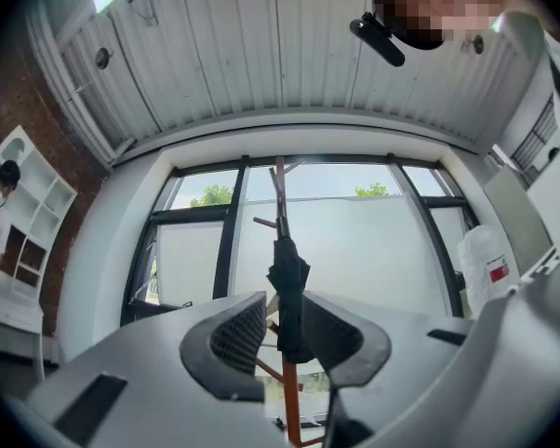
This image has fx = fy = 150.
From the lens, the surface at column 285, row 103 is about 1.2 meters away.
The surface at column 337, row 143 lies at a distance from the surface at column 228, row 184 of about 1.1 meters.
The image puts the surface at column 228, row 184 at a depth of 1.4 meters.
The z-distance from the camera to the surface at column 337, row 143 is 1.3 meters.
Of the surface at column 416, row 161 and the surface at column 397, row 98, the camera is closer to the surface at column 397, row 98.
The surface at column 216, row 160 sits 1.4 meters from the camera.
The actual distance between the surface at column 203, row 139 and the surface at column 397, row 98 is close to 2.0 meters.
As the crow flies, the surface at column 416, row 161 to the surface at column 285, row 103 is 1.7 meters.
